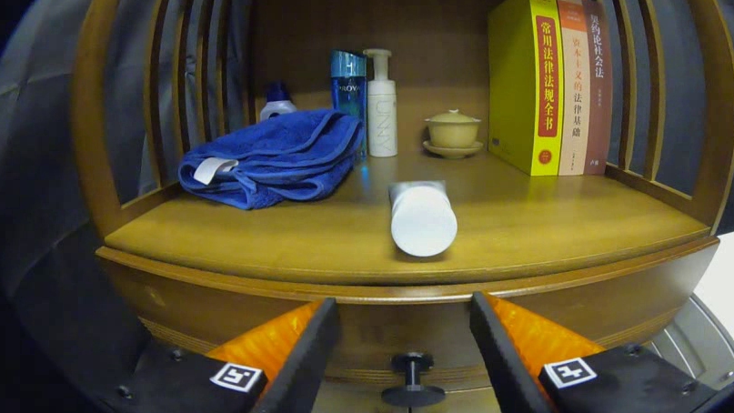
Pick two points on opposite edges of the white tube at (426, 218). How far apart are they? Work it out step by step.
Real size ≈ 4.0 cm
Edges: (390, 220), (456, 218)
Size in pixels = √((456 − 390)² + (220 − 218)²) = 66 px
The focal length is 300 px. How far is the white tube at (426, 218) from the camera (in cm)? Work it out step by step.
Depth = focal length × real size ÷ size in pixels = 300 × 4.0 ÷ 66 = 18.2 cm
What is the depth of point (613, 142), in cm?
34.5
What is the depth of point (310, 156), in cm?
27.9
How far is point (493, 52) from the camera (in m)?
0.45
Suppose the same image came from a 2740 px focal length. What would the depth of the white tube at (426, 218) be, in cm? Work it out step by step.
Depth = focal length × real size ÷ size in pixels = 2740 × 4.0 ÷ 66 = 166.1 cm
